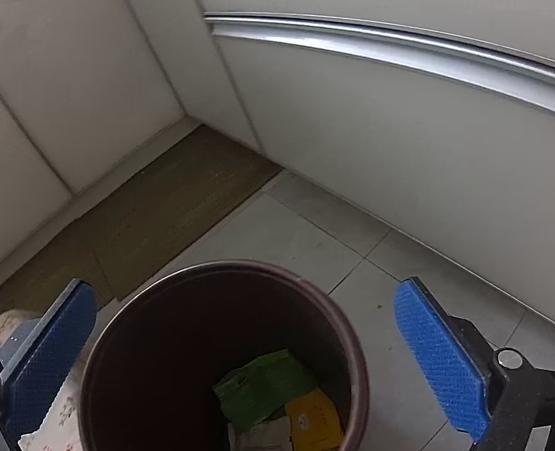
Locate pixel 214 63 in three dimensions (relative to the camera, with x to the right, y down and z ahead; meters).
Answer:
(-0.115, -0.301, 0.632)

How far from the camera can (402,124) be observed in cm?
37.6

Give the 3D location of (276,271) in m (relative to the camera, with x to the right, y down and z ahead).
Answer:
(0.000, 0.040, 0.318)

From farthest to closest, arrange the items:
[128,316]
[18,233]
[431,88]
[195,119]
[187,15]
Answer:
[195,119] → [18,233] → [187,15] → [128,316] → [431,88]

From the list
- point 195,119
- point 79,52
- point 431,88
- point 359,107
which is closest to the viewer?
point 431,88

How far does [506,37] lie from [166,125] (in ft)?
3.086

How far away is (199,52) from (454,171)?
533 mm

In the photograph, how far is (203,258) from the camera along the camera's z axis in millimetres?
748

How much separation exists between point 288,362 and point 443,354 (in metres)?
0.415

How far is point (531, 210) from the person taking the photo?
0.301 meters

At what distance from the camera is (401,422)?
442mm

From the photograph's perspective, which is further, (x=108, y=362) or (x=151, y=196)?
(x=151, y=196)

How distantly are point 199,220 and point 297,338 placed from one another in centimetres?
48.3

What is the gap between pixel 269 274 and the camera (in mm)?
324

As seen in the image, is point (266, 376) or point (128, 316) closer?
point (128, 316)

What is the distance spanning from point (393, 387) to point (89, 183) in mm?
890

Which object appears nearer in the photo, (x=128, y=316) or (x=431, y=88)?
(x=431, y=88)

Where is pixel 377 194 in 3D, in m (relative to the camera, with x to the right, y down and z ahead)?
(0.145, -0.043, 0.520)

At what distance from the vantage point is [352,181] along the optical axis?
0.555 metres

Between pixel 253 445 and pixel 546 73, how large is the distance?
547 mm

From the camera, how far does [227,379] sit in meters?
0.467

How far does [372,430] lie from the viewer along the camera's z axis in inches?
17.63

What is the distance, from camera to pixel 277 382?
0.485 m
